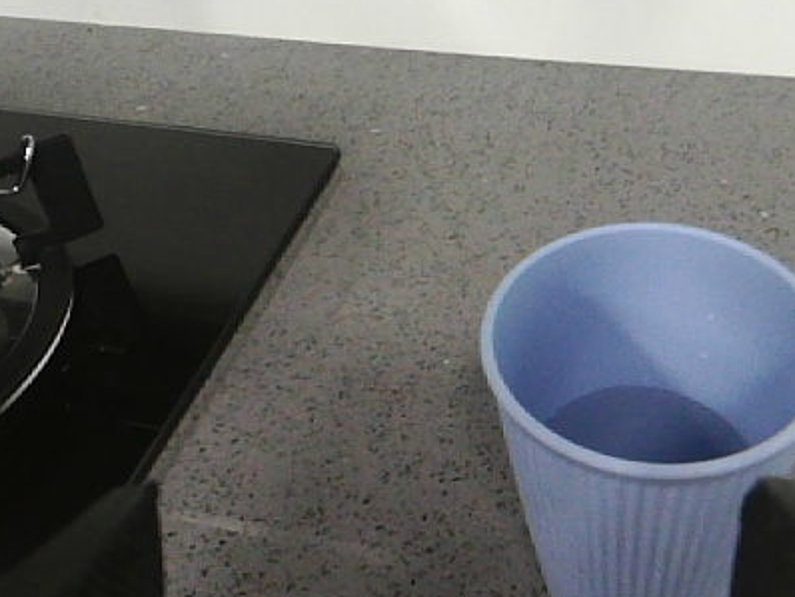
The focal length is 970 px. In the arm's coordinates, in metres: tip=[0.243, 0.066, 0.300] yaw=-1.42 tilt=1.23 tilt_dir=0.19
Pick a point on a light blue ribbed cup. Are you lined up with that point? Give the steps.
Light blue ribbed cup: at (652, 308)
Spot straight below the gripper: below the image
Offset right in the image ≈ 0.045 m
Offset up in the image ≈ 0.138 m
Image right, in the arm's axes = (cos(yaw), sin(yaw)) = (cos(-1.42), sin(-1.42)) = (0.150, -0.989)
Image up, in the arm's axes = (-sin(yaw), cos(yaw)) = (0.989, 0.150)
Move = offset right · image right + offset up · image up = 0.045 · (0.150, -0.989) + 0.138 · (0.989, 0.150) = (0.143, -0.024) m
Target = tip + move = (0.243, 0.066) + (0.143, -0.024) = (0.386, 0.042) m
Length of the move = √(0.143² + (-0.024)²) = 0.145 m
Lined up (within 0.02 m)? 0.145 ≥ 0.02, so no
